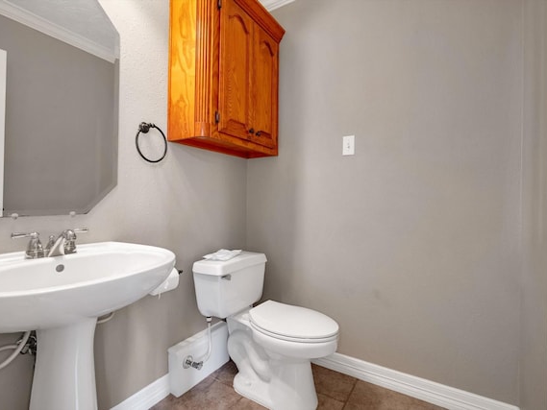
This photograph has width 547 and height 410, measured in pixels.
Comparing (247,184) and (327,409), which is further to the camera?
(247,184)

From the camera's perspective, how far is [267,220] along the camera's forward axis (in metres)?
1.90

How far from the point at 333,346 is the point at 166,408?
873mm

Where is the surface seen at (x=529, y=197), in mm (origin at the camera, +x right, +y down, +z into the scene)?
(1080, -32, 1170)

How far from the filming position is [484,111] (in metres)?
1.32

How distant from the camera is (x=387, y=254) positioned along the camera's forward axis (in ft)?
4.98

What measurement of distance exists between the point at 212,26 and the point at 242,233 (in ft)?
4.20

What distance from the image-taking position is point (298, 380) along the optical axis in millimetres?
1286

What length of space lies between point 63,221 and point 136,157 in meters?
0.40

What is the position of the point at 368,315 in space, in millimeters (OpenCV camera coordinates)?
(549, 642, 1569)

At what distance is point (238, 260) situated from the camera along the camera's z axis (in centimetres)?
149

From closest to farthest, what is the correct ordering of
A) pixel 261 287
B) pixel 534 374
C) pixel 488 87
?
pixel 534 374
pixel 488 87
pixel 261 287

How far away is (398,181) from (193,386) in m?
1.59

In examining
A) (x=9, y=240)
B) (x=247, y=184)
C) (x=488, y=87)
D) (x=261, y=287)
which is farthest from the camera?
(x=247, y=184)

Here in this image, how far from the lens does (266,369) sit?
4.55 feet

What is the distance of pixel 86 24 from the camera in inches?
42.3

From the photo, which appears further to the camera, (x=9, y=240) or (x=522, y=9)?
(x=522, y=9)

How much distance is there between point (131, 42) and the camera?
121 centimetres

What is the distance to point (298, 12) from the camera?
179 cm

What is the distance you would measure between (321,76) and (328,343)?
5.00 ft

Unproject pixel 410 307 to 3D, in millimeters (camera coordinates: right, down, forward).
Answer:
(738, 555, 1466)

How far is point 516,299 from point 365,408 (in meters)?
0.88

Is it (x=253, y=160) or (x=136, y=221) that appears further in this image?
(x=253, y=160)
